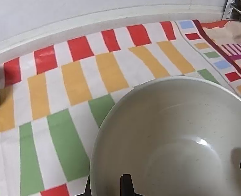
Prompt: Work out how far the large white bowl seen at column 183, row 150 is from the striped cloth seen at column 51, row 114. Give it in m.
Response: Approx. 0.198 m

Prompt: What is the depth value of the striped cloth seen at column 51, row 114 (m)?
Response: Approx. 0.263 m

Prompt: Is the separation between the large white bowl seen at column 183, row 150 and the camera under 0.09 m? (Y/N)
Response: N

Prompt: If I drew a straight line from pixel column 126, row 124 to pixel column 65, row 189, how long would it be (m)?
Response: Approx. 0.134 m

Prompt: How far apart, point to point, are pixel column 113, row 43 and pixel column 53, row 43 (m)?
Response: Approx. 0.119 m

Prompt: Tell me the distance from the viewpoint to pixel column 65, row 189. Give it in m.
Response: Approx. 0.193 m

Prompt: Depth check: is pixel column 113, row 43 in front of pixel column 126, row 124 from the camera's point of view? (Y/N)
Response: N

